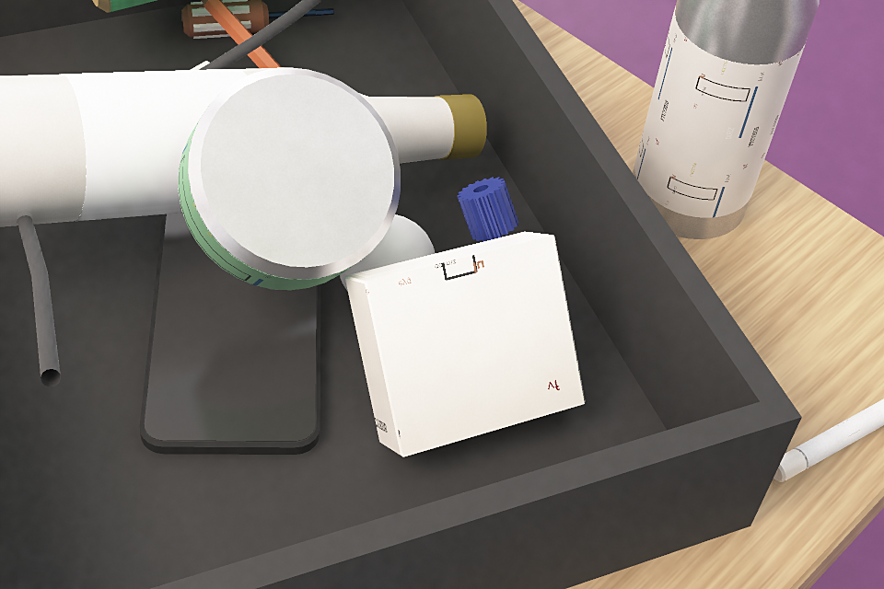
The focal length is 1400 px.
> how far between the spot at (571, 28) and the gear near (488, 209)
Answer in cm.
Measured point to point, the spot at (571, 28) and the gear near (488, 209) are 175.7 centimeters apart.
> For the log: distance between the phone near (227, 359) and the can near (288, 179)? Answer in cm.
The estimated distance from the can near (288, 179) to the phone near (227, 359) is 9.1 centimeters.
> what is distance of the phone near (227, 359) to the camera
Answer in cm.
The depth at the phone near (227, 359) is 58.7 centimeters.
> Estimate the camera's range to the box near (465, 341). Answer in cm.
From the look of it, the box near (465, 341) is 55.3 centimeters from the camera.
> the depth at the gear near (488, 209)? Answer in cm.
The camera sees the gear near (488, 209) at a depth of 57.9 centimeters.
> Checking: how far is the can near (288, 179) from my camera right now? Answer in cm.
The can near (288, 179) sits 54.1 centimeters from the camera.
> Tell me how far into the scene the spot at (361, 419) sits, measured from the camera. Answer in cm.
Seen from the camera, the spot at (361, 419) lies at a depth of 58.2 centimeters.
